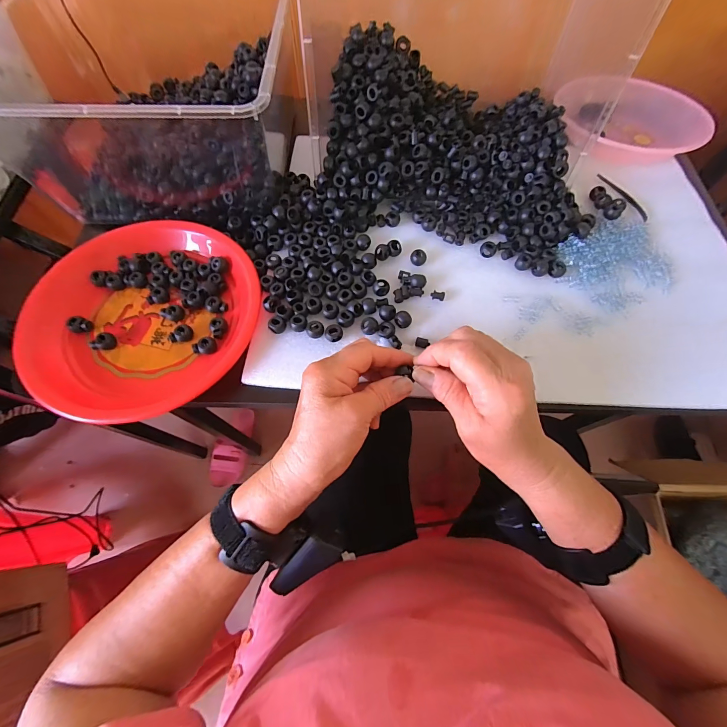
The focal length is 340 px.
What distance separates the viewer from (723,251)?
0.38 meters

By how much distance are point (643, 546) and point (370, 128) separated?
46.4 cm

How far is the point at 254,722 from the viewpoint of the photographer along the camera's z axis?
202 millimetres

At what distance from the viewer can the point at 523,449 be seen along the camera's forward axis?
24.1 cm

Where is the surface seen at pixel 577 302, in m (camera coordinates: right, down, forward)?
(0.227, -0.064, 0.357)

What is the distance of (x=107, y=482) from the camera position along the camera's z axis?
1.01 metres

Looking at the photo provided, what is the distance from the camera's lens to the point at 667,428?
3.345ft

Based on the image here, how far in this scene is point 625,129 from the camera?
1.563ft

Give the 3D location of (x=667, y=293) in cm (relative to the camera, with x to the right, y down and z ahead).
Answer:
(32.7, -7.5, 36.3)

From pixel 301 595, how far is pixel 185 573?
0.18 m

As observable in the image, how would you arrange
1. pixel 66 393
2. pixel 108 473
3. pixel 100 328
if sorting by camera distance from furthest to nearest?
pixel 108 473 → pixel 100 328 → pixel 66 393

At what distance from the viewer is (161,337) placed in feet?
1.15

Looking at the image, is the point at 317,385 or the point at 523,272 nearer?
the point at 317,385

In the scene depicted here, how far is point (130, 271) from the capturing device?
1.227ft

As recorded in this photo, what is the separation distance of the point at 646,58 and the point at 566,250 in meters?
0.65

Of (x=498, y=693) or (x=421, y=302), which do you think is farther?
(x=421, y=302)

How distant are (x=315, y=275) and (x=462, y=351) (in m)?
0.19

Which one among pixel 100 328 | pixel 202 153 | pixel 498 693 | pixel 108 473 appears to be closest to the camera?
pixel 498 693

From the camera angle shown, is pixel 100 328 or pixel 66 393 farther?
pixel 100 328

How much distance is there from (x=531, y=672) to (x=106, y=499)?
1.17 metres

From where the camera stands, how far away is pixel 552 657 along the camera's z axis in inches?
8.98

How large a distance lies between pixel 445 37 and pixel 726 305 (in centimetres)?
43.1

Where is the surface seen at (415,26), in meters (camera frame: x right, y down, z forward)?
(0.061, -0.396, 0.397)
